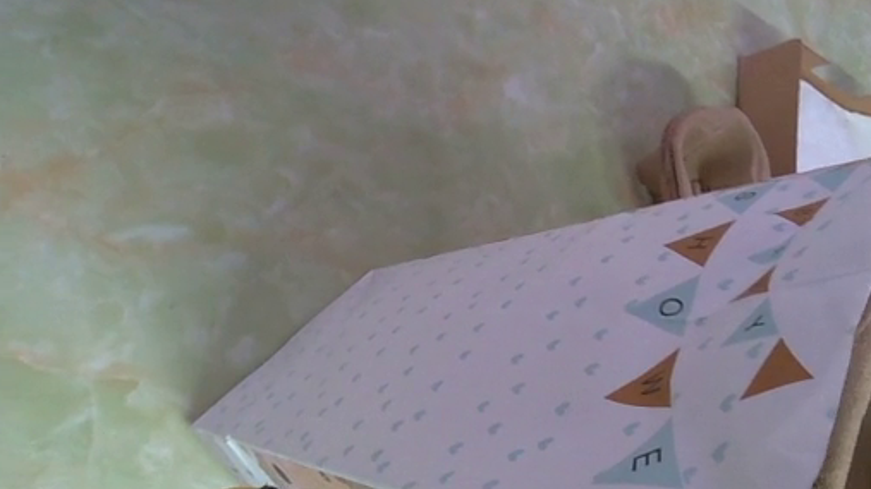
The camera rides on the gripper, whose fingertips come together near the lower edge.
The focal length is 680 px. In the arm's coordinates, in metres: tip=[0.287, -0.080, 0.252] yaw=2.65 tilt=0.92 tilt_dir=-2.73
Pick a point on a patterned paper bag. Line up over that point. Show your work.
Patterned paper bag: pixel (505, 373)
Spot straight below the gripper: (183, 409)
Error right in the image: about 0.043 m
Error up in the image: about 0.016 m
Image right, in the arm's axes = (cos(yaw), sin(yaw)) = (cos(2.65), sin(2.65)) = (-0.882, 0.472)
Image up, in the arm's axes = (-sin(yaw), cos(yaw)) = (-0.472, -0.882)
Move = error right * image right + error up * image up = 0.043 * (-0.882, 0.472) + 0.016 * (-0.472, -0.882) = (-0.045, 0.006) m
Goal = tip + move = (0.287, -0.080) + (-0.045, 0.006) = (0.242, -0.074) m
Length of the move = sqrt((-0.045)^2 + 0.006^2) = 0.045 m
Lined up to begin with (within 0.02 m)? 0.045 >= 0.02, so no
